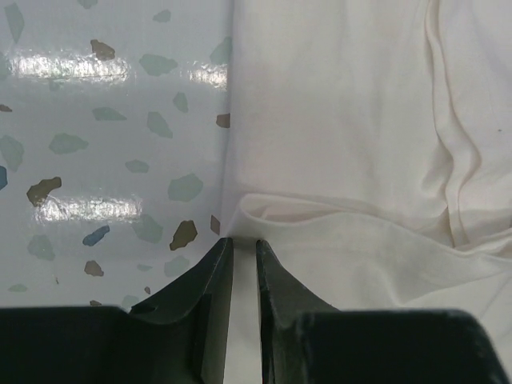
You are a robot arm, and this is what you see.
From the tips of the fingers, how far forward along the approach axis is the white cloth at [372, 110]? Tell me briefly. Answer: 6.9 cm along the approach axis.
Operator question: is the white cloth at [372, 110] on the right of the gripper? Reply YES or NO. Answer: YES
